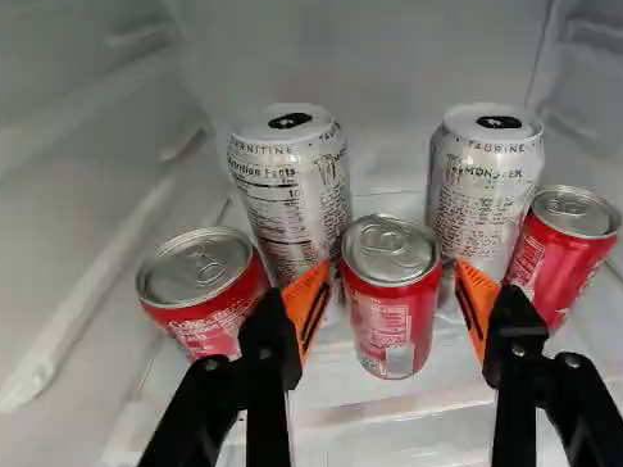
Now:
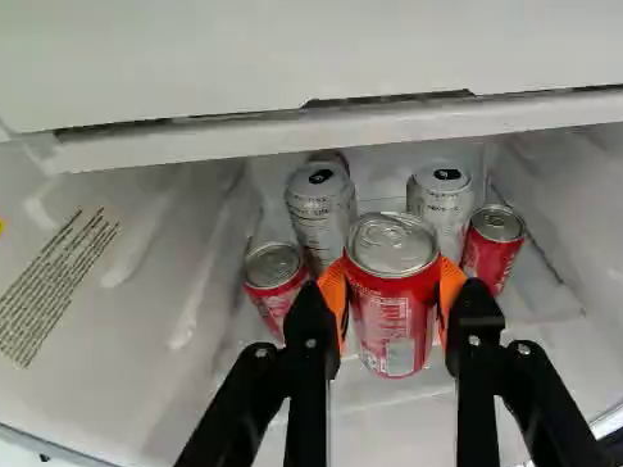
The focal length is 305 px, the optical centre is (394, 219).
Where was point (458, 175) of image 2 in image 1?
[517, 124]
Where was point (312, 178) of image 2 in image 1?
[274, 122]
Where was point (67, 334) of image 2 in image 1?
out of view
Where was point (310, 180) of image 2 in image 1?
[272, 124]
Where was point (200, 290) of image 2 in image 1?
[84, 306]
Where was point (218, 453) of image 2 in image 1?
on the gripper
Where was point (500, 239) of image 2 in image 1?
[579, 233]
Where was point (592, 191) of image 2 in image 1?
out of view
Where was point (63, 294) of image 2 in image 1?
out of view
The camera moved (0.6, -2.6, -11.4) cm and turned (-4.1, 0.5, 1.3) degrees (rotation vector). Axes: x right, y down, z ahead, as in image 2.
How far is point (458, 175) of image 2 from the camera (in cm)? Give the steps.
Same point in image 1: (517, 124)
Lens distortion: small
With the camera's turn undone = (517, 124) rotated by (4.1, -0.5, -1.3) degrees = (515, 97)
Parallax in y = 97 − 175 = -78 px
Pixels from centre = 97 − 219 = -122 px
Depth = (focal length × move down − pixels from centre × move ahead) / parallax = (305 × (-2.6) − (-122) × (-11.4)) / (-78) = (-793 − 1390.8) / (-78) = -2183.8 / (-78) = 28.0 cm
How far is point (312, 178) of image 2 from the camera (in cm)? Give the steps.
Same point in image 1: (274, 122)
Lens distortion: small
With the camera's turn undone = (274, 122) rotated by (4.1, -0.5, -1.3) degrees = (265, 100)
Parallax in y = 100 − 178 = -78 px
Pixels from centre = 100 − 219 = -119 px
Depth = (focal length × move down − pixels from centre × move ahead) / parallax = (305 × (-2.6) − (-119) × (-11.4)) / (-78) = (-793 − 1356.6) / (-78) = -2149.6 / (-78) = 27.6 cm
